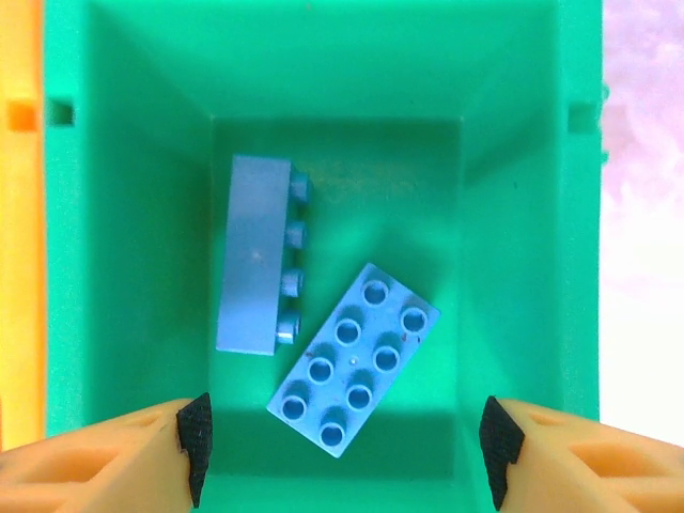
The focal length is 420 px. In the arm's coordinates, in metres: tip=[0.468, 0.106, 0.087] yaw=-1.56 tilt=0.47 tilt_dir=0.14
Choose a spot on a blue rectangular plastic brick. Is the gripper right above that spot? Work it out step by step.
Blue rectangular plastic brick: pixel (378, 325)
Where the gripper would land: (352, 366)
Error right in the picture: about 0.008 m
Error up in the picture: about 0.014 m
Picture right, in the arm's axes = (cos(yaw), sin(yaw)) = (cos(-1.56), sin(-1.56)) = (0.011, -1.000)
Picture up, in the arm's axes = (-sin(yaw), cos(yaw)) = (1.000, 0.011)
Move = error right * picture right + error up * picture up = 0.008 * (0.011, -1.000) + 0.014 * (1.000, 0.011) = (0.014, -0.008) m
Goal = tip + move = (0.468, 0.106) + (0.014, -0.008) = (0.482, 0.098) m
Distance to move = sqrt(0.014^2 + (-0.008)^2) = 0.016 m
Lined up (within 0.02 m)? 0.016 < 0.02, so yes
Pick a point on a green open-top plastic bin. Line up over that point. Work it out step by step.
Green open-top plastic bin: pixel (438, 120)
Where the gripper would land: (352, 366)
Error right in the picture: about 0.032 m
Error up in the picture: about 0.091 m
Picture right, in the arm's axes = (cos(yaw), sin(yaw)) = (cos(-1.56), sin(-1.56)) = (0.011, -1.000)
Picture up, in the arm's axes = (-sin(yaw), cos(yaw)) = (1.000, 0.011)
Move = error right * picture right + error up * picture up = 0.032 * (0.011, -1.000) + 0.091 * (1.000, 0.011) = (0.091, -0.031) m
Goal = tip + move = (0.468, 0.106) + (0.091, -0.031) = (0.559, 0.075) m
Distance to move = sqrt(0.091^2 + (-0.031)^2) = 0.096 m
Already lined up (within 0.02 m)? 0.096 >= 0.02, so no
